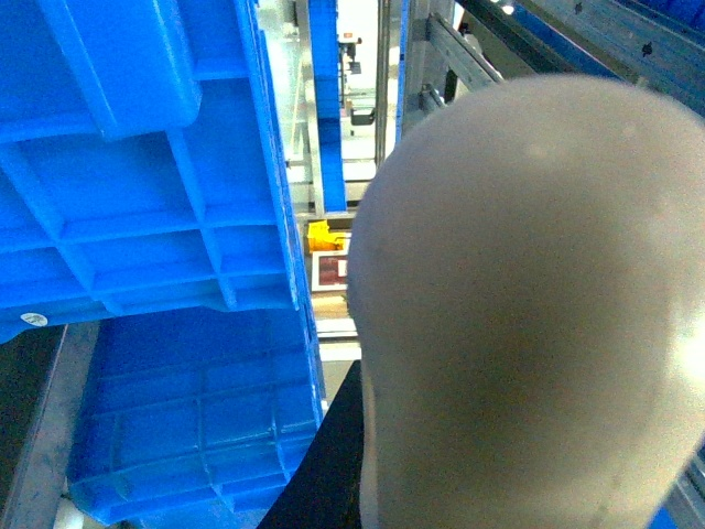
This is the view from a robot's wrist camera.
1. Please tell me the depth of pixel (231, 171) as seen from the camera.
Around 14 centimeters.
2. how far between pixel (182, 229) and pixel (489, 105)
Somewhere around 12 centimeters.
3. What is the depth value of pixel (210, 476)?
Pixel (210, 476) sits about 30 centimeters away.
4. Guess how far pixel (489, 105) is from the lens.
6 centimeters or so.
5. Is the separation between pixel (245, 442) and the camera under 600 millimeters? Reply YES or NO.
YES.
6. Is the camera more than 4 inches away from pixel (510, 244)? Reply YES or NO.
NO.
